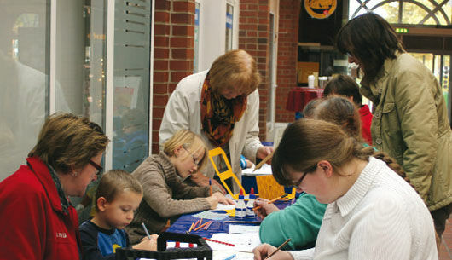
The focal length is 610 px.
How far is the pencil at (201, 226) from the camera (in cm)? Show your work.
Edge pixels: (194, 230), (210, 221)
True span across the line of sight ≈ 9.3 cm
Apparent span = √((210 − 194)² + (230 − 221)²) = 18 px
Distance = focal length × true span ÷ apparent span = 610 × 9.3 ÷ 18 = 315.2 cm
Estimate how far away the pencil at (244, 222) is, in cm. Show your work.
Edge pixels: (223, 221), (260, 222)
True span across the line of sight ≈ 20.5 cm
Apparent span = √((260 − 223)² + (222 − 221)²) = 37 px
Distance = focal length × true span ÷ apparent span = 610 × 20.5 ÷ 37 = 338.0 cm
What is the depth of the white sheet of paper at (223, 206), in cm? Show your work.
Edge pixels: (215, 206), (235, 207)
True span across the line of sight ≈ 12.1 cm
Apparent span = √((235 − 215)² + (207 − 206)²) = 20 px
Distance = focal length × true span ÷ apparent span = 610 × 12.1 ÷ 20 = 369.1 cm
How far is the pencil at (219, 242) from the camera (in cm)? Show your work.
Edge pixels: (202, 238), (234, 245)
True span across the line of sight ≈ 15.4 cm
Apparent span = √((234 − 202)² + (245 − 238)²) = 33 px
Distance = focal length × true span ÷ apparent span = 610 × 15.4 ÷ 33 = 284.7 cm
